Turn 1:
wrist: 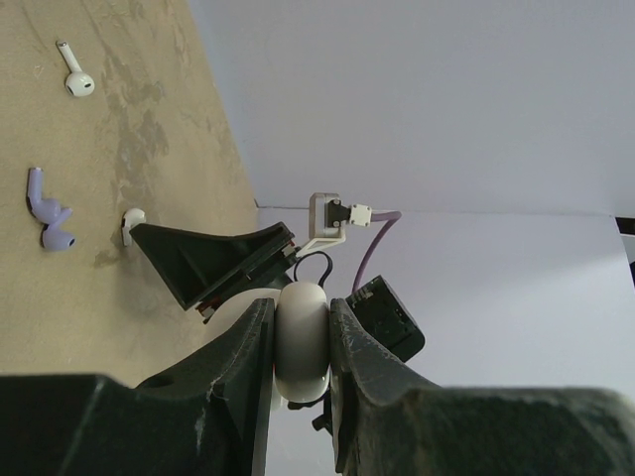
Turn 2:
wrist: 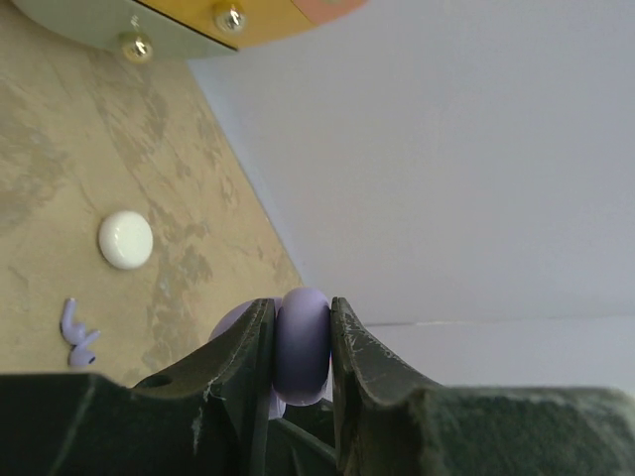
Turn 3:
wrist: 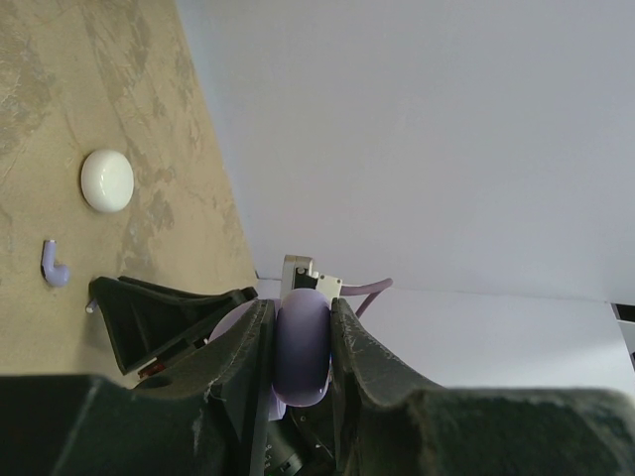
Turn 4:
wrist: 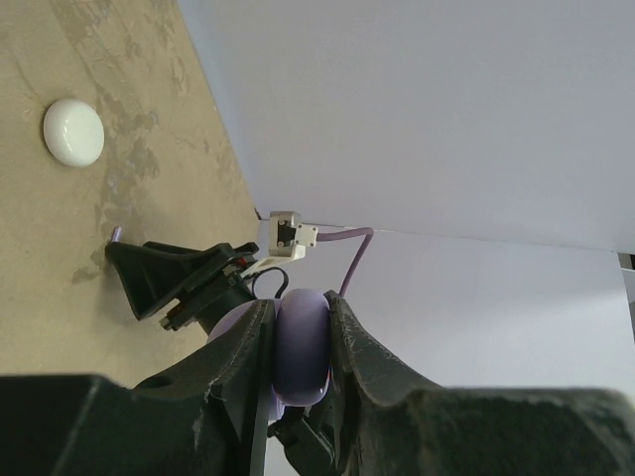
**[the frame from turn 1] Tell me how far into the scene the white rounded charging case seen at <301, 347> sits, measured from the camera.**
13.1 cm

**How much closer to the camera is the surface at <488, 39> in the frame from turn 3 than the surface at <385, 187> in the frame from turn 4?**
36.3 cm

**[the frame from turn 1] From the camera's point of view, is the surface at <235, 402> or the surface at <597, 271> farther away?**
the surface at <597, 271>

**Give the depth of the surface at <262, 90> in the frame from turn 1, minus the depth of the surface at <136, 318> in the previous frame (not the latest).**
32.6 cm

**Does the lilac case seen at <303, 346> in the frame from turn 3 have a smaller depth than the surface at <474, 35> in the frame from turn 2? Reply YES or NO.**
YES

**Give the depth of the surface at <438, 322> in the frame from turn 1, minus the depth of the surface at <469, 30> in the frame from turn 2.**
45.6 cm

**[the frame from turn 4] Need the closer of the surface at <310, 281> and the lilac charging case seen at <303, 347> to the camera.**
the lilac charging case seen at <303, 347>

